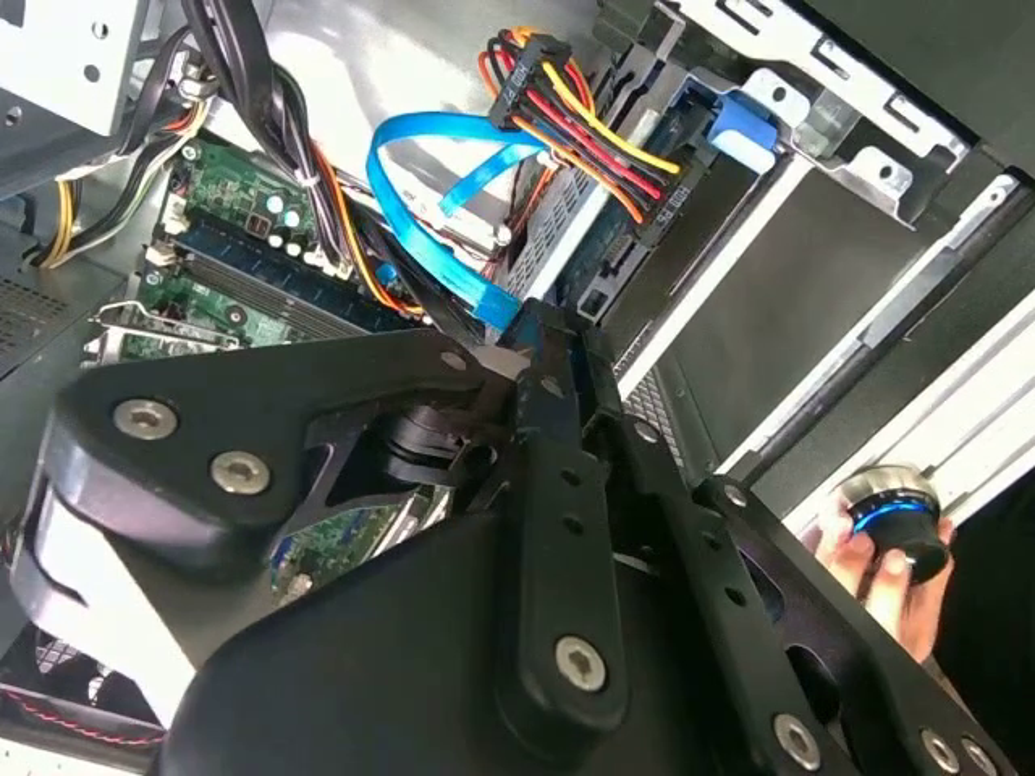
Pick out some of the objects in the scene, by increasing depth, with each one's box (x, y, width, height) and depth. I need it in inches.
1. multicolored power cable: [479, 27, 200, 196], 6.2 in
2. black cable bundle: [183, 0, 165, 264], 6.9 in
3. black cable bundle: [118, 26, 71, 129], 8.7 in
4. black cable bundle: [356, 209, 129, 137], 10.6 in
5. black cable bundle: [70, 136, 108, 115], 11.2 in
6. green motherboard: [173, 139, 144, 112], 11.9 in
7. black RAM module: [175, 217, 244, 121], 12.2 in
8. green motherboard: [120, 270, 189, 91], 13.1 in
9. green motherboard: [272, 508, 126, 95], 17.2 in

